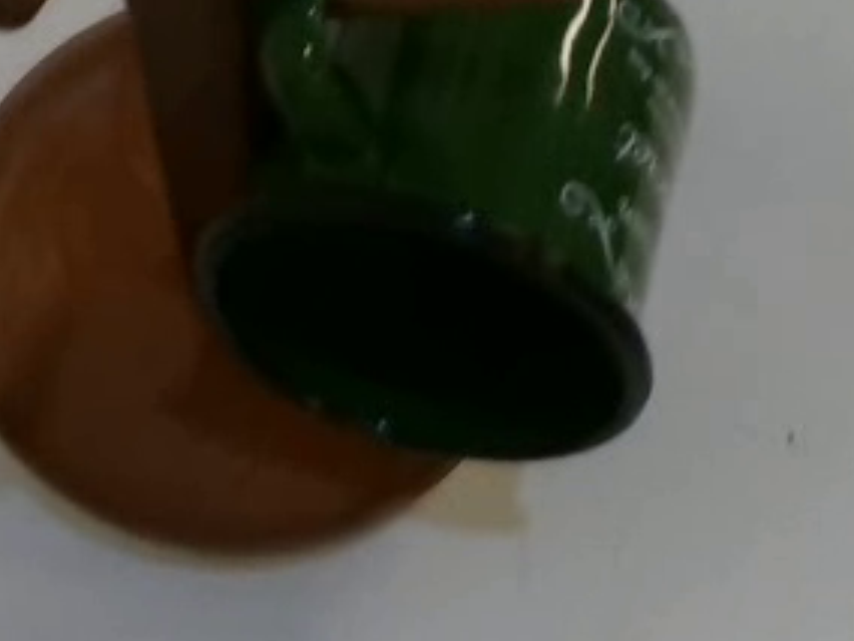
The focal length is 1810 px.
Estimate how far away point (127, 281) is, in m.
0.451
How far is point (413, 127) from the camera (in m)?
0.328
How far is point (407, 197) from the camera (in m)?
0.318
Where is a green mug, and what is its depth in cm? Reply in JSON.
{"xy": [380, 302], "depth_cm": 39.0}
